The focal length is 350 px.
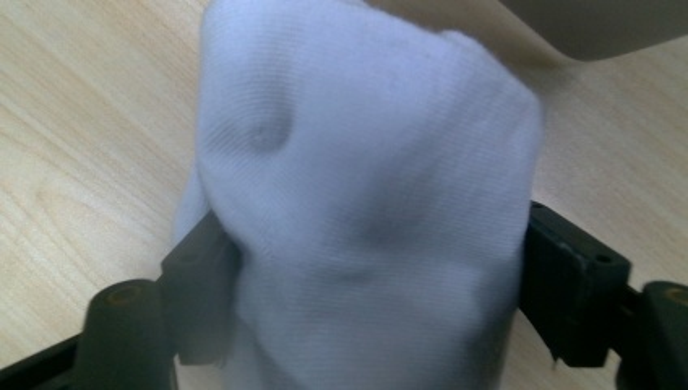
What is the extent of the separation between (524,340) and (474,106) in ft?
0.26

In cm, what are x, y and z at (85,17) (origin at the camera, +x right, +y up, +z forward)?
(-7.7, 5.3, 10.5)

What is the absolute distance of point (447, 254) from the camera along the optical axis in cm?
7.5

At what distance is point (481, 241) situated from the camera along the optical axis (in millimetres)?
75

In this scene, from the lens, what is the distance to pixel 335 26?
67 mm

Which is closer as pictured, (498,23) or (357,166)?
(357,166)

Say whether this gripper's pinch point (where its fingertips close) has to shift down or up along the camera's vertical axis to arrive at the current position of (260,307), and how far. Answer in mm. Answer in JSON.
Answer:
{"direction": "down", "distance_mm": 18}

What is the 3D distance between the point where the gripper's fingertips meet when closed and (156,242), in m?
0.07

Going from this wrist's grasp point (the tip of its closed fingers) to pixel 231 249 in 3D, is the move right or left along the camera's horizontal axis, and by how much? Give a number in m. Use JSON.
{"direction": "left", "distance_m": 0.033}

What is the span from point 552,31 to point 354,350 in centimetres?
9.2

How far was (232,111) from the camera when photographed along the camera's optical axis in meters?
0.07

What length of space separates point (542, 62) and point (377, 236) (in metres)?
0.07

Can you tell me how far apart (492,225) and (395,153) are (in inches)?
1.04

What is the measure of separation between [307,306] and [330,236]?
0.02 meters

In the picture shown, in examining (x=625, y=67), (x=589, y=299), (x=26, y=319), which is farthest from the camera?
(x=26, y=319)

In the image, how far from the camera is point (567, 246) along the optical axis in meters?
0.07

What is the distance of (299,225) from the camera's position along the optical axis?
7.2 centimetres

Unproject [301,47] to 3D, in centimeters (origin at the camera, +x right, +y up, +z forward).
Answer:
(-0.8, 2.8, 6.8)

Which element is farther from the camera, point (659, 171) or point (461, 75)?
point (659, 171)

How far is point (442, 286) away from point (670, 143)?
81 millimetres

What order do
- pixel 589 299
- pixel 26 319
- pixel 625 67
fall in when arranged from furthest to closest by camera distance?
1. pixel 26 319
2. pixel 625 67
3. pixel 589 299

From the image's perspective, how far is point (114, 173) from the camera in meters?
0.11

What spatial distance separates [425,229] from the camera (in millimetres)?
74

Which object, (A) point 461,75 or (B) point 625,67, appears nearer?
(A) point 461,75

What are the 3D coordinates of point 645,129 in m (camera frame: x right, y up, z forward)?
(0.084, 0.018, 0.097)

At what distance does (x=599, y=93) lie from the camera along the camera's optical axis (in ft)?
0.32

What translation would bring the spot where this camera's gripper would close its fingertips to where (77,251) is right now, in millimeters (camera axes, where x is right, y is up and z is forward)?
(-97, -12, 3)
